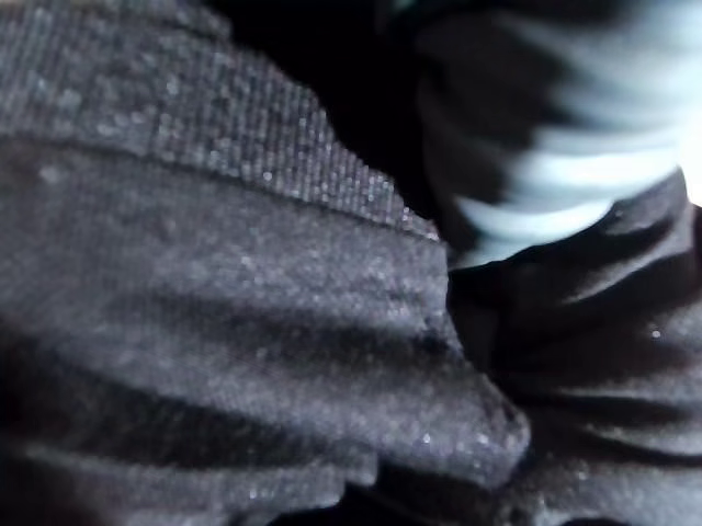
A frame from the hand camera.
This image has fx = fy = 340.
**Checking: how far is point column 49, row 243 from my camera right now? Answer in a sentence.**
Point column 49, row 243 lies at roughly 8.0 cm from the camera.

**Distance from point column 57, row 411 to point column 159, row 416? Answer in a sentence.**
The segment joining point column 159, row 416 and point column 57, row 411 has a length of 2.5 cm.

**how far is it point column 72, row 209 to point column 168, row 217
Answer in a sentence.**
In the real scene, point column 72, row 209 and point column 168, row 217 are separated by 2.9 cm, point to point.

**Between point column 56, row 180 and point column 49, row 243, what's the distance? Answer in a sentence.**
Point column 56, row 180 and point column 49, row 243 sit about 2.5 cm from each other.

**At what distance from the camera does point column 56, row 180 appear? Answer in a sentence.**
Seen from the camera, point column 56, row 180 lies at a depth of 6.4 cm.

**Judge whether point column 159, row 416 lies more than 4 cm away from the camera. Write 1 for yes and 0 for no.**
1

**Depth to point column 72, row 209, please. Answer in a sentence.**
From where the picture was taken, point column 72, row 209 is about 7.9 cm away.

